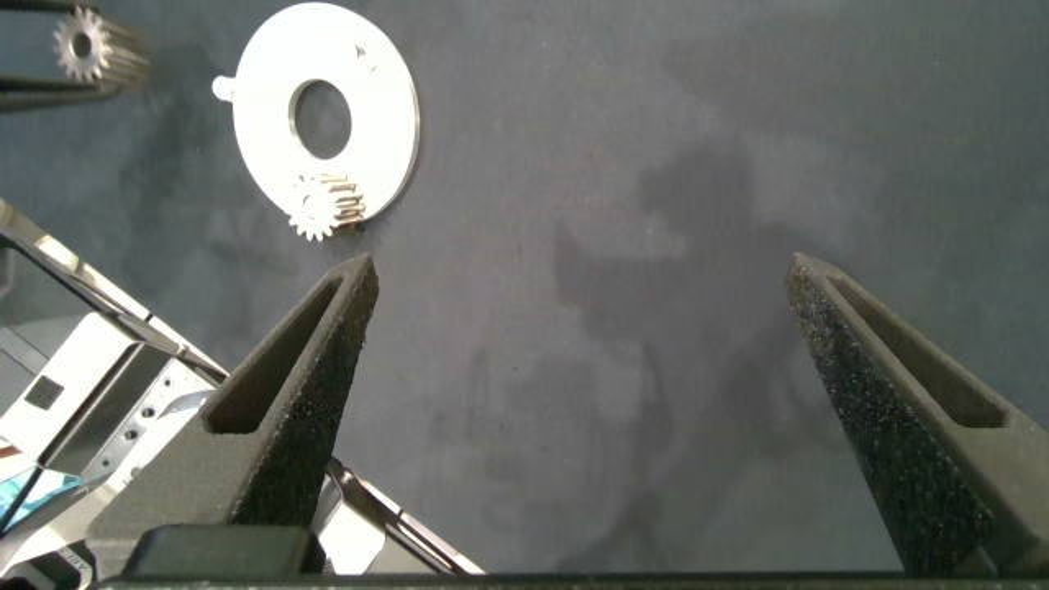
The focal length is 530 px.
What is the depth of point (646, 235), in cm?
30.9
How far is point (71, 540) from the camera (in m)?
0.454
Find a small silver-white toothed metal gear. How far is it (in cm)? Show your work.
Pixel: (330, 199)
Endpoints: (295, 207), (363, 207)
Size in the image = 363 − 295 = 68 px
Real size ≈ 4.0 cm
Depth = focal length × real size / size in the image = 530 × 4.0 / 68 = 31.2 cm
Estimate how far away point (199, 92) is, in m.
0.377
